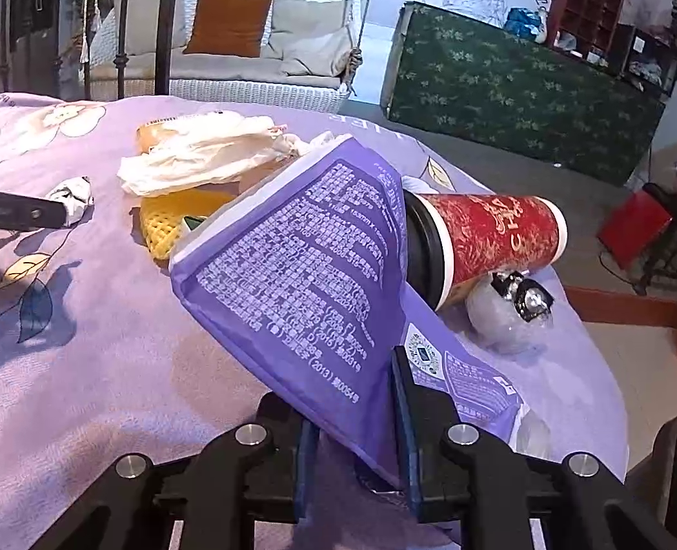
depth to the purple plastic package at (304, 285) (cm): 10
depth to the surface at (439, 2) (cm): 208
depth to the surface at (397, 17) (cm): 217
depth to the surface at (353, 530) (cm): 14
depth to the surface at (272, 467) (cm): 7
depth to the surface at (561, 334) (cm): 26
